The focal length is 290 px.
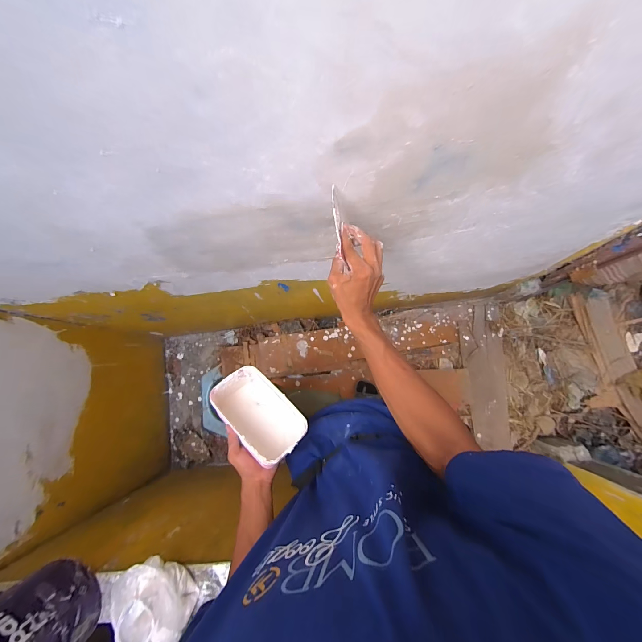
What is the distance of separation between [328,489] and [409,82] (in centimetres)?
52.6

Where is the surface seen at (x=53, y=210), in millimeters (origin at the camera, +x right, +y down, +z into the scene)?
(-391, -162, 426)

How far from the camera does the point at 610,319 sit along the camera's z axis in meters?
1.451

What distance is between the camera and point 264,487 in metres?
0.543

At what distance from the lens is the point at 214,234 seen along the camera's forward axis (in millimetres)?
544

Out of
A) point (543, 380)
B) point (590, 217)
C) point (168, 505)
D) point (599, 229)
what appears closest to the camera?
point (590, 217)

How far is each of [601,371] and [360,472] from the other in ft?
5.414

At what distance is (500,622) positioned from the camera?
17.3 centimetres

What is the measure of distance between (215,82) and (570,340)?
1.775 metres

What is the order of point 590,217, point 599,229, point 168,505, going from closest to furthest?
point 590,217 → point 599,229 → point 168,505

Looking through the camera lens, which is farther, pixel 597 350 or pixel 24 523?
pixel 597 350

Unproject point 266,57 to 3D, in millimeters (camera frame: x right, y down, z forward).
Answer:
(-46, -221, 244)

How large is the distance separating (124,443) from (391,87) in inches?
57.48

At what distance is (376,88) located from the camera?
0.933 feet

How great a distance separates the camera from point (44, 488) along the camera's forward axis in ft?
2.625

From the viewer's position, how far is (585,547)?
20.1 centimetres

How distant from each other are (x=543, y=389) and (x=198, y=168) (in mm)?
1586

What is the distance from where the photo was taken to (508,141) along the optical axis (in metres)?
0.388

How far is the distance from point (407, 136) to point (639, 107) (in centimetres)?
27.9

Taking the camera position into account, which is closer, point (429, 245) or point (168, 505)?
point (429, 245)

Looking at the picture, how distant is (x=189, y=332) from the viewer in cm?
138.6

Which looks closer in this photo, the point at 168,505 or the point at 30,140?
the point at 30,140

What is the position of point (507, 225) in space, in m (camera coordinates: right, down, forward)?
(0.410, -0.209, 0.642)
